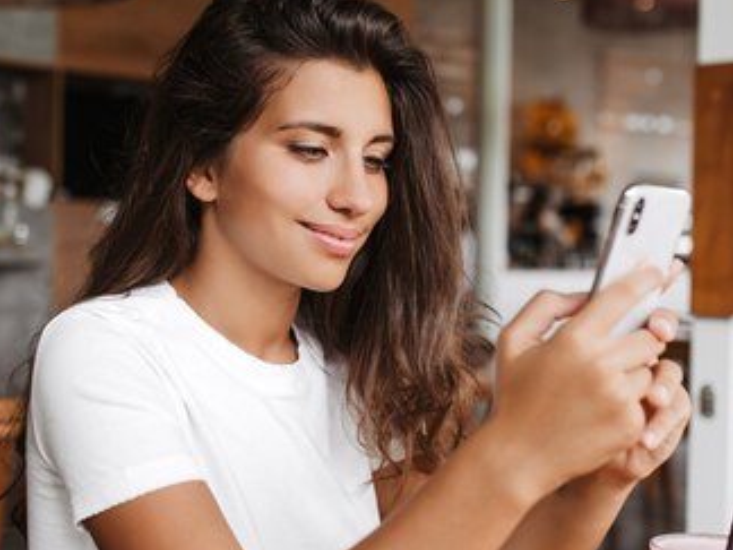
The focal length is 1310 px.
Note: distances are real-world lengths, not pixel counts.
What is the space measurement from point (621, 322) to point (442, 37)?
555 centimetres

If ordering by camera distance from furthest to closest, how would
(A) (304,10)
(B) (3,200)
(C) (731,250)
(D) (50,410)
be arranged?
(B) (3,200) → (C) (731,250) → (A) (304,10) → (D) (50,410)

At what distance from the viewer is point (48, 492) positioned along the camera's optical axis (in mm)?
1150

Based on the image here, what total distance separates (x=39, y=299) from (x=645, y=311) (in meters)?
5.83

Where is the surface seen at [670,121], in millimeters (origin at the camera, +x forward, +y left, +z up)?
(6257, -1408, 716)

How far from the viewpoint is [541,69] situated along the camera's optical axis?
22.3 ft

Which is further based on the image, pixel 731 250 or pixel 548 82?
pixel 548 82

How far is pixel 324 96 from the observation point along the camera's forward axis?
1186 millimetres

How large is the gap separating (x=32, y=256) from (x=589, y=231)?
8.59 feet

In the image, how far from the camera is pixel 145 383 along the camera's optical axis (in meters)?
1.06

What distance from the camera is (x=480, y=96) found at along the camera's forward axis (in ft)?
19.3

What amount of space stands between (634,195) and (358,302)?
650 millimetres

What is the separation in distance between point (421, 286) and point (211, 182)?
0.26 meters

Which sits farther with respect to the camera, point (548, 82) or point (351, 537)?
point (548, 82)

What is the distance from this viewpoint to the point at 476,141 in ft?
19.5

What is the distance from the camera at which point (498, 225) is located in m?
5.73

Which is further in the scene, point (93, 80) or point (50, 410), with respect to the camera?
point (93, 80)

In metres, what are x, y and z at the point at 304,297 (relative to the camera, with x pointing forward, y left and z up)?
(1.43, 0.07, -0.02)

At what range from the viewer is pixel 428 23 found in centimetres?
635

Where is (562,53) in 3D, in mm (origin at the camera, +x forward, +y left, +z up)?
(7139, -1041, 1186)

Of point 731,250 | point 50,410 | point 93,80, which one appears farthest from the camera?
point 93,80

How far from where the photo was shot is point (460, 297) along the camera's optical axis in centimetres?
142

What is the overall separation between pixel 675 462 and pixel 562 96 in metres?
3.28
